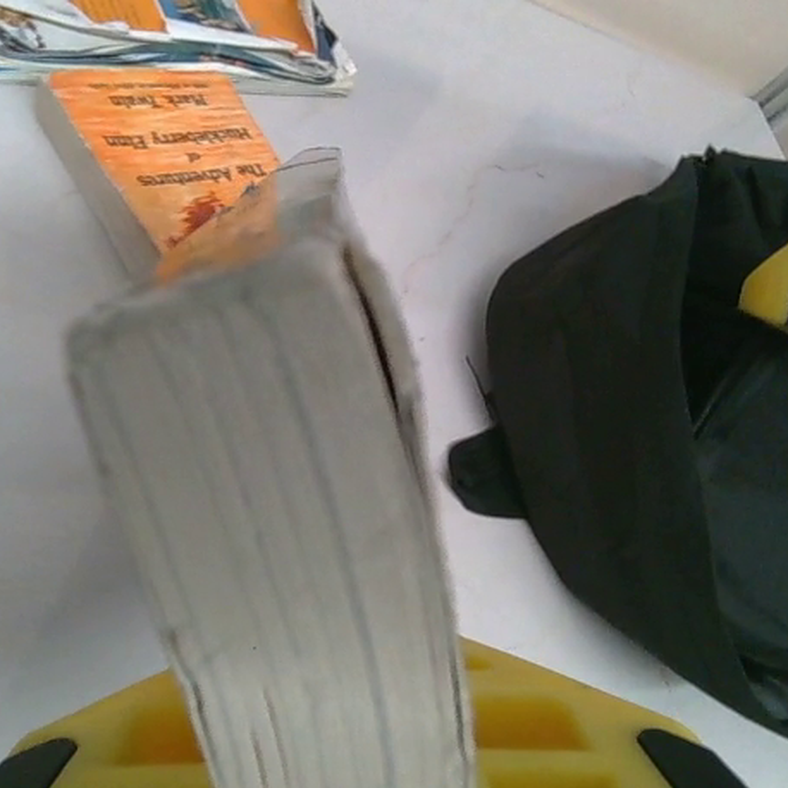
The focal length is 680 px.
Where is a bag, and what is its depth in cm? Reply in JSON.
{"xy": [690, 467], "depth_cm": 27.7}
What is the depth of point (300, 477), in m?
0.046
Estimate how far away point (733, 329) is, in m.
0.326
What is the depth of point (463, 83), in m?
0.516
